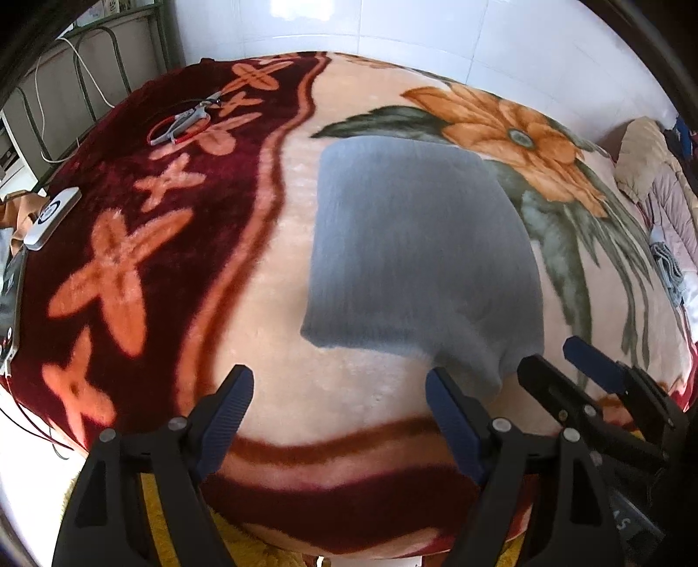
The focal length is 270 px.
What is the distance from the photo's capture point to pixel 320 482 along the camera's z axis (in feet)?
0.42

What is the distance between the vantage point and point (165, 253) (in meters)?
0.19

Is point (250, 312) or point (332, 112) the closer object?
point (250, 312)

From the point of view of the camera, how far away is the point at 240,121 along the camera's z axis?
321mm

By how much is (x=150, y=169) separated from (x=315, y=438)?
0.35 m

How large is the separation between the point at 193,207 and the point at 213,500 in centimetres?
24.3

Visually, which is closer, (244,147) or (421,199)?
(421,199)

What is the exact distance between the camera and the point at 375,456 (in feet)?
0.45

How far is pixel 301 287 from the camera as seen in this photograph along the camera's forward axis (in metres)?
0.18

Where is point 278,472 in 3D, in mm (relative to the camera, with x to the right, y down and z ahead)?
(-35, 102, 128)

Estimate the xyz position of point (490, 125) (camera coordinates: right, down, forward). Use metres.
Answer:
(0.303, -0.341, 0.391)

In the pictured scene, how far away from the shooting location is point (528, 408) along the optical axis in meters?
0.15

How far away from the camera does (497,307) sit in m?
0.15

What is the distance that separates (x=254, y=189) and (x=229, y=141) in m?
0.12

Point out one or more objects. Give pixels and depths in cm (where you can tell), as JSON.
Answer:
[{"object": "phone-like slab", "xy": [10, 301]}, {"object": "big orange flower", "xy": [511, 127], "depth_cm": 39.6}]

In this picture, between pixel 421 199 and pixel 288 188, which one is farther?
pixel 288 188

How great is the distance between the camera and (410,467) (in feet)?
0.44
